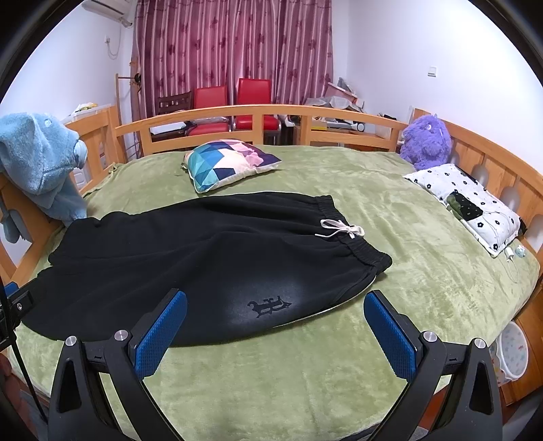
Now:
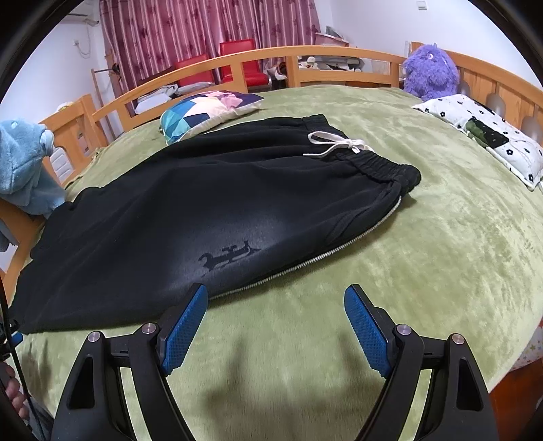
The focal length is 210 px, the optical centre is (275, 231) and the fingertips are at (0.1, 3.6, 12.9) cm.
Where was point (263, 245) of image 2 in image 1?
[291, 300]
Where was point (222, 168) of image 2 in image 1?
[259, 239]
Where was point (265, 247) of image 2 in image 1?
[294, 302]
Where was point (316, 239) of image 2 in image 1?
[325, 303]
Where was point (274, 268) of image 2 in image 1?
[300, 316]
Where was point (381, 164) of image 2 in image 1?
[368, 250]
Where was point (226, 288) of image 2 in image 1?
[272, 325]
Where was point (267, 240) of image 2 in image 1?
[293, 297]
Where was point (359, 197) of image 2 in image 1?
[351, 274]
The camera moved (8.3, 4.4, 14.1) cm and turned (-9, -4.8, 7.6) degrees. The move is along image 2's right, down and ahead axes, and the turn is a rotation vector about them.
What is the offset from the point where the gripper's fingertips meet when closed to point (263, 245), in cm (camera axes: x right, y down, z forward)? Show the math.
In image 1: (291, 300)
Lens distortion: small
Without the rotation = (291, 300) rotated by (9, 4.8, -7.6) degrees = (315, 262)
Shift in x = 315 − 263 = 52 px
Pixels from centre = 315 − 275 = 40 px
Depth = (focal length × move right − pixels from centre × move ahead) ÷ shift = (210 × 8.3 − 40 × 14.1) ÷ 52 = (1743 − 564) ÷ 52 = 1179 ÷ 52 = 22.7 cm
Right of the camera = (x − centre x) × depth ÷ focal length = (263 − 275) × 22.7 ÷ 210 = -1.3 cm
Down from the camera = (y − centre y) × depth ÷ focal length = (245 − 231) × 22.7 ÷ 210 = 1.5 cm
Offset = (right, down, depth) − fingertips = (-1.3, 1.5, 22.7) − (0.1, 3.6, 12.9) = (-1.4, -2.1, 9.8) cm
Would closing now pinch that exact spot? no
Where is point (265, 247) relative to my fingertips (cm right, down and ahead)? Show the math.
In image 1: (294, 302)
Lens distortion: small
Without the rotation = (294, 302) rotated by (9, 4.8, -7.6) degrees = (318, 263)
Shift in x = 318 − 265 = 53 px
Pixels from centre = 318 − 275 = 43 px
Depth = (focal length × move right − pixels from centre × move ahead) ÷ shift = (210 × 8.3 − 43 × 14.1) ÷ 53 = (1743 − 606.3) ÷ 53 = 1136.7 ÷ 53 = 21.4 cm
Right of the camera = (x − centre x) × depth ÷ focal length = (265 − 275) × 21.4 ÷ 210 = -1.0 cm
Down from the camera = (y − centre y) × depth ÷ focal length = (247 − 231) × 21.4 ÷ 210 = 1.6 cm
Offset = (right, down, depth) − fingertips = (-1.0, 1.6, 21.4) − (0.1, 3.6, 12.9) = (-1.1, -2.0, 8.5) cm
Would closing now pinch that exact spot? no
